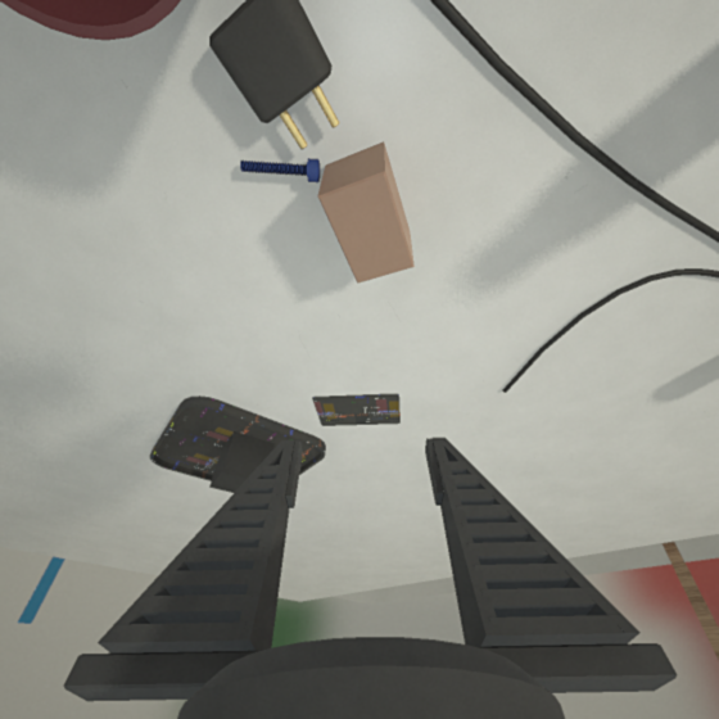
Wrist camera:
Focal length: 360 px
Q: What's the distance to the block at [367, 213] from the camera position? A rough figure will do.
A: 0.17 m
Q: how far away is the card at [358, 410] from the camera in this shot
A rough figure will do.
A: 0.37 m
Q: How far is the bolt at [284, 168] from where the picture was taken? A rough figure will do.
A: 0.19 m
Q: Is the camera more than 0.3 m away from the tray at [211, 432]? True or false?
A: true
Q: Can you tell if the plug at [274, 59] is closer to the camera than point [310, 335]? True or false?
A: true
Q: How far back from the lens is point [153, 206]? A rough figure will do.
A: 0.22 m
